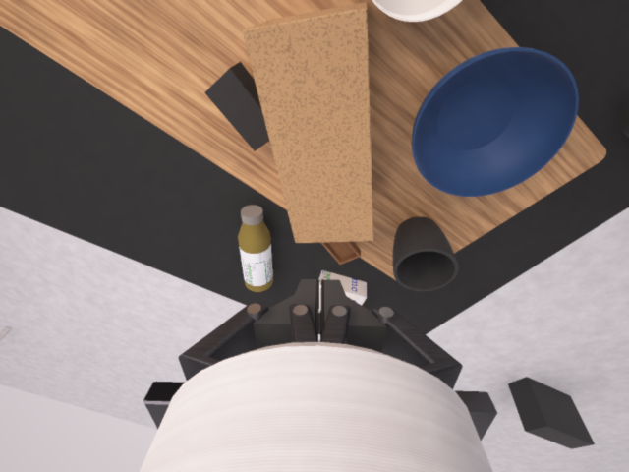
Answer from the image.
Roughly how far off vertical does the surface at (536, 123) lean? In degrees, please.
43
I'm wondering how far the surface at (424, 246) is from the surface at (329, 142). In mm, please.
174
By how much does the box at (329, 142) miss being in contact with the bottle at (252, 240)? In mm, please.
59
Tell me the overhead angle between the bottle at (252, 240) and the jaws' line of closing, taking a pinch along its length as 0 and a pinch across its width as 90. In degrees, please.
87
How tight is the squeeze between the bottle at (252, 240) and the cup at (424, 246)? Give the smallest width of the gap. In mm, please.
177
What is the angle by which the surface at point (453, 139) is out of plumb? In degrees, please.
90
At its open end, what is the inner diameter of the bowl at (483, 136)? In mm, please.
134
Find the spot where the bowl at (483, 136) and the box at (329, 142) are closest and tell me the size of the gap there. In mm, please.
40
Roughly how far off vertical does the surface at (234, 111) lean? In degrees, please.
90
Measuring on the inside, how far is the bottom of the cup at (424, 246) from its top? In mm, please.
73
